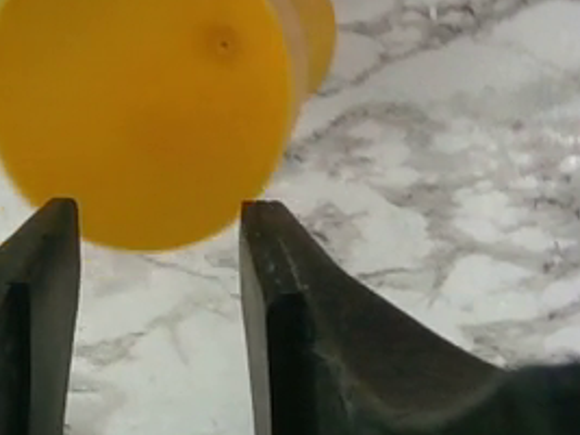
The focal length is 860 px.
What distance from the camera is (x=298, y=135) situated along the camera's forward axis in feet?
1.23

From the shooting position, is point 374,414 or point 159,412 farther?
point 159,412

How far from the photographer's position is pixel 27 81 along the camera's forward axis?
22.6 centimetres

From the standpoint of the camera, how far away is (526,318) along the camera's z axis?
384 mm

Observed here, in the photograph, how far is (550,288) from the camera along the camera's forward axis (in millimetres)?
379

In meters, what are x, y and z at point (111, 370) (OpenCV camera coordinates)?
(-0.088, 0.074, 0.423)

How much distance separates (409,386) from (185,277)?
33.3cm

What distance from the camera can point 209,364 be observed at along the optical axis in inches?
16.31

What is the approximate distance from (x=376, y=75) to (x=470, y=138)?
0.05 metres

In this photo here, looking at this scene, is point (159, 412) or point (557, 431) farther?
point (159, 412)

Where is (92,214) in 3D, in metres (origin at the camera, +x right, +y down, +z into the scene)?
(-0.054, -0.001, 0.232)

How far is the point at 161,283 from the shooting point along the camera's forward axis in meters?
0.41

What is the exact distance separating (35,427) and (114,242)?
0.12 meters

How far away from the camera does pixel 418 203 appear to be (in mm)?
376

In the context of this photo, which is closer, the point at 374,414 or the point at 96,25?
the point at 374,414

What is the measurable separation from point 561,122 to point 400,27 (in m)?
0.07

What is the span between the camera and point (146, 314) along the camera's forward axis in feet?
1.35
